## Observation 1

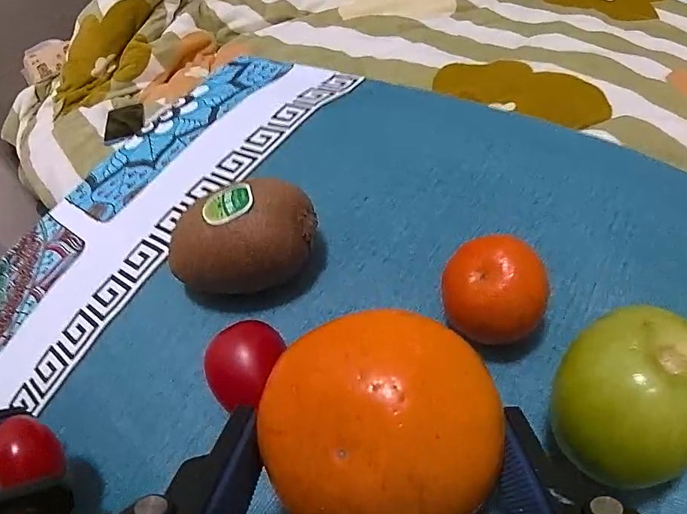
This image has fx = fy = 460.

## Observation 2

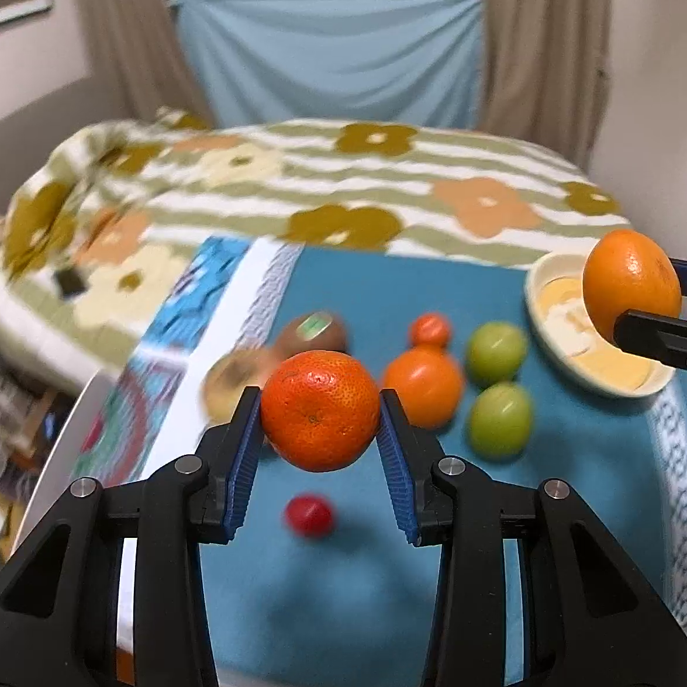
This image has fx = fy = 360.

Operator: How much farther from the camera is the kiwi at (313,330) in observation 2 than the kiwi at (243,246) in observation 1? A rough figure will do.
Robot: 5 inches
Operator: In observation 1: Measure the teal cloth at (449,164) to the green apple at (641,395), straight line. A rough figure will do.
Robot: approximately 6 inches
